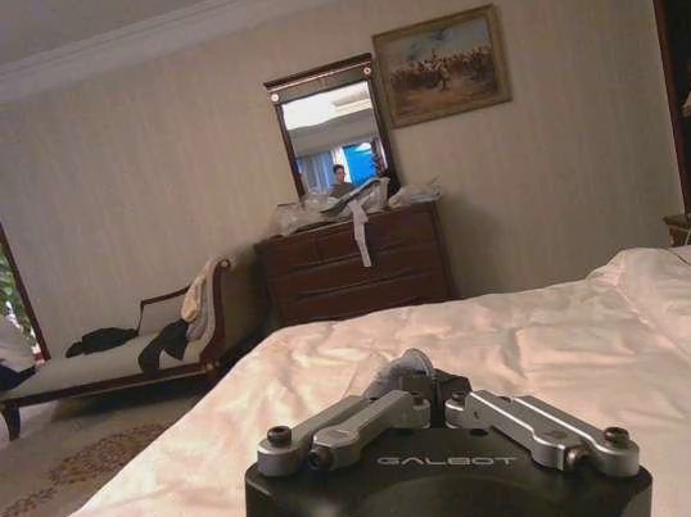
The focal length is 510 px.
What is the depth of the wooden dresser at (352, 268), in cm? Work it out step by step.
Actual size ≈ 114.6 cm
Edges: (267, 287), (443, 249)
Size in pixels = √((443 - 267)² + (287 - 249)²) = 180 px
Distance from the camera = focal length · actual size / size in pixels = 510 · 114.6 / 180 = 324.7 cm
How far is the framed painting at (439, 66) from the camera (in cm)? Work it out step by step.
Actual size ≈ 83.8 cm
Edges: (379, 82), (502, 51)
Size in pixels = √((502 - 379)² + (82 - 51)²) = 127 px
Distance from the camera = focal length · actual size / size in pixels = 510 · 83.8 / 127 = 336.5 cm
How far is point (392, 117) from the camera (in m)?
3.431
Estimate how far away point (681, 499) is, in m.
0.521
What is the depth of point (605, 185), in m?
3.380
